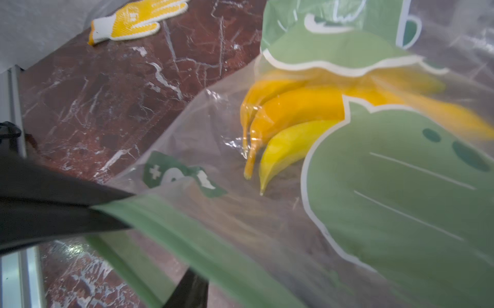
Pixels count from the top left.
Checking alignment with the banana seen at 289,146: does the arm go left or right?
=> Right.
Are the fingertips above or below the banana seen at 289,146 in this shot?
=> Below.
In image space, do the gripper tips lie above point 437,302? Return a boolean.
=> True.
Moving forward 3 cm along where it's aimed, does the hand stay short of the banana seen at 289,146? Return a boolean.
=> True
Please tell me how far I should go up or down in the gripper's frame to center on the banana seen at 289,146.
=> Up: 3.0 cm.
